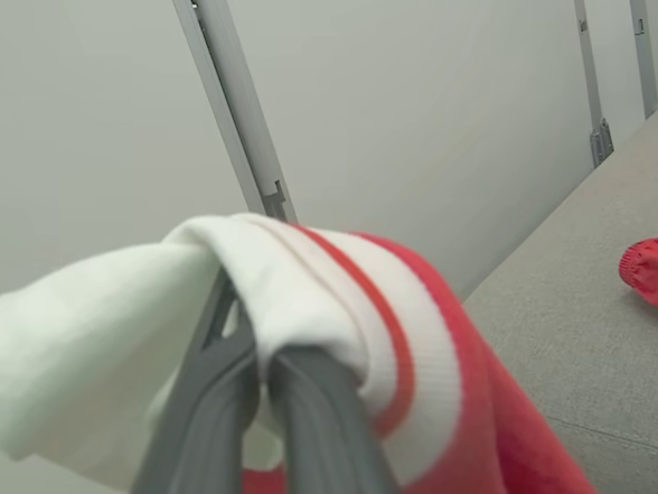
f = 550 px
[INFO] real distance the fabric at (275,288) to the spot at pixel (608,309): 20.6 inches
[INFO] farther item, the spot at pixel (601,10) vs the fabric at (275,288): the spot at pixel (601,10)
[INFO] dist the spot at pixel (281,370) to the spot at pixel (601,10): 64.0 inches
[INFO] which nearer the spot at pixel (272,249) vs the spot at pixel (424,213): the spot at pixel (272,249)
[INFO] depth difference (the spot at pixel (464,245) farther than the spot at pixel (608,309)): 23.8 inches
[INFO] the spot at pixel (281,370) depth (from camera): 2.9 inches
[INFO] camera depth of the spot at pixel (464,176): 44.0 inches
